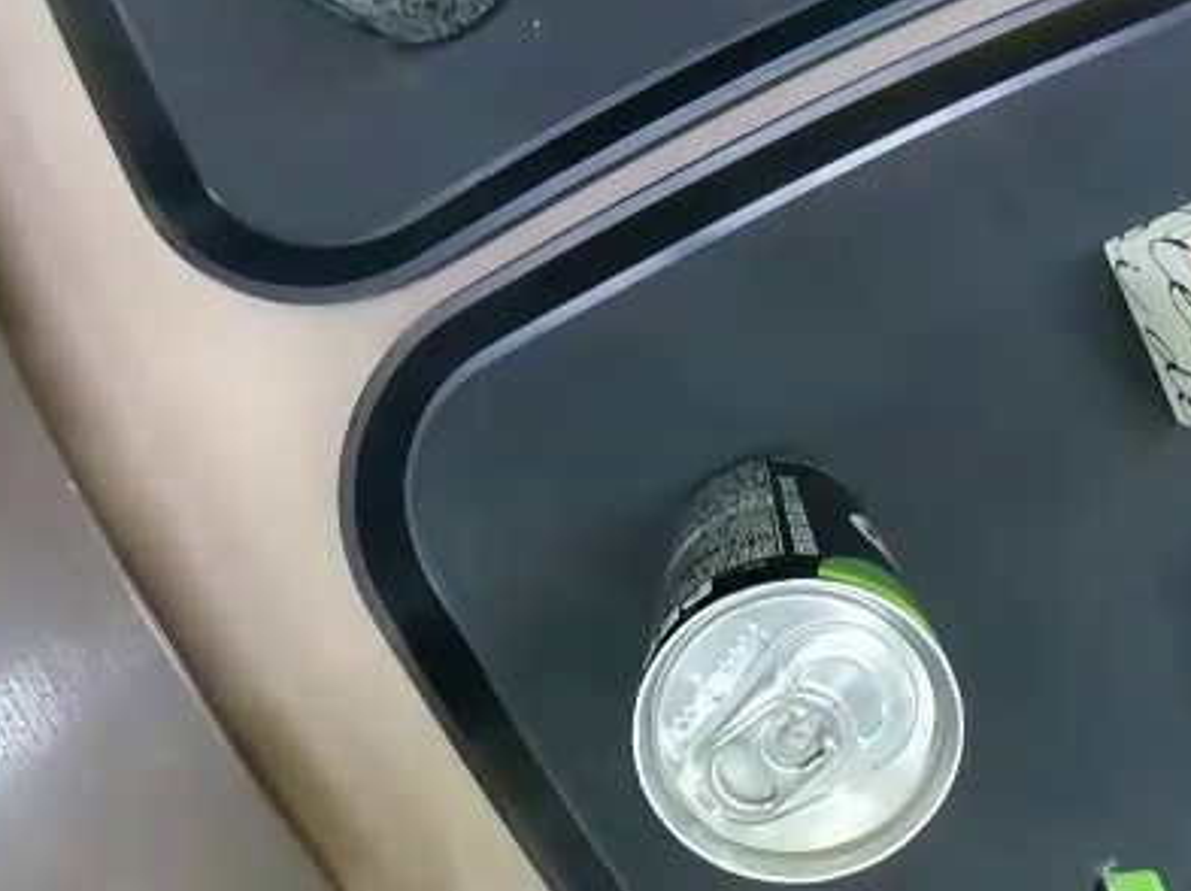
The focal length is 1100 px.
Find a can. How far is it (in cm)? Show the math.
Position in the image: (801, 710)
Opposite edges: (655, 641), (962, 712)
Size in the image = √((962 - 655)² + (712 - 641)²) = 315 px
Physical size ≈ 4.9 cm
Depth = focal length × physical size / size in the image = 1100 × 4.9 / 315 = 17.1 cm
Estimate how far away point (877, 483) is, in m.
0.277
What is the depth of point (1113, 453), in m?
0.276
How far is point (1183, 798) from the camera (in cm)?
30.6
